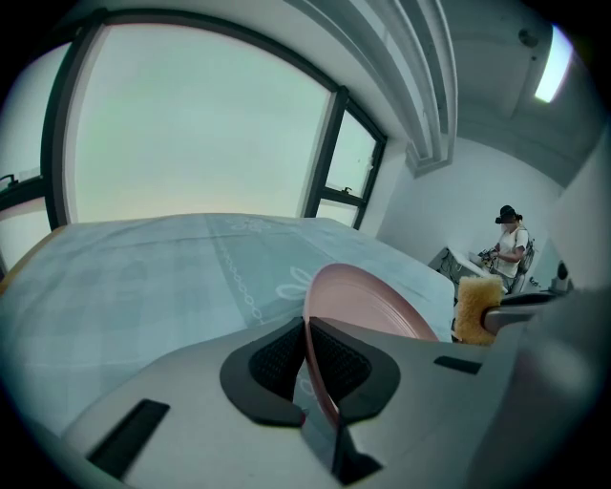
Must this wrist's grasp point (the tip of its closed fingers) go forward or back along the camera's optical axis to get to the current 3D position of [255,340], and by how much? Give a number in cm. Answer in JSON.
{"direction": "back", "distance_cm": 4.0}

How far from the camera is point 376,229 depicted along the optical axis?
170.2 centimetres

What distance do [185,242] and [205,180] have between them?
0.597 meters

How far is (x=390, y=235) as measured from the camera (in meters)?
2.216

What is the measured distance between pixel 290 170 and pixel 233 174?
0.425 m

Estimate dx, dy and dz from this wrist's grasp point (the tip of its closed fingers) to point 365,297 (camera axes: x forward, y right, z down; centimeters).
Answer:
(8.9, 8.3, 2.4)

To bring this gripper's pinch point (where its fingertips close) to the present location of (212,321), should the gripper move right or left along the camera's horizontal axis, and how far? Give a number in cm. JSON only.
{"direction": "left", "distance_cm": 12.6}

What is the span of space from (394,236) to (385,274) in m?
2.354

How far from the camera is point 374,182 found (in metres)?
1.630

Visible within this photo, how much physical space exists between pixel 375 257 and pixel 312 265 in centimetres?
29.0

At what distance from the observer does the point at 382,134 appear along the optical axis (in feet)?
4.352

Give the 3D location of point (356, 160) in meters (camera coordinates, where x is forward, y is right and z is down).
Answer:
(1.367, 0.562, -0.912)

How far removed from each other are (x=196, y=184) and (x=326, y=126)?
3.383 ft

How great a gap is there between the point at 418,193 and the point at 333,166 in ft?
5.813

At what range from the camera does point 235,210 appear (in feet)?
2.922

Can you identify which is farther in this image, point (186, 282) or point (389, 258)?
point (389, 258)

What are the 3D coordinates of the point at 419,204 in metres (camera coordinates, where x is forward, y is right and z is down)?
(1.947, 1.891, -0.672)

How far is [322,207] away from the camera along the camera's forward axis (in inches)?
53.96

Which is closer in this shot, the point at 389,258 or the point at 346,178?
the point at 389,258

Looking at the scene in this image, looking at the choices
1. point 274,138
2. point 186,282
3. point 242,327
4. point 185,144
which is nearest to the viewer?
point 242,327

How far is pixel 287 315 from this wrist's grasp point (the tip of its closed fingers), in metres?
0.106

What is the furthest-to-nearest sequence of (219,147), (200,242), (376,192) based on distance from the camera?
(376,192) → (219,147) → (200,242)

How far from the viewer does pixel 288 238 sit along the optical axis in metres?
0.470

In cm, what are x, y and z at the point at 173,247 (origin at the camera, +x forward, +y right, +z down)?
(25.8, -29.3, 0.5)

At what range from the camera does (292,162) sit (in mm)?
985

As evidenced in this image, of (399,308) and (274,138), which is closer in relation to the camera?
(399,308)

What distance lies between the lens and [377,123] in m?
1.175
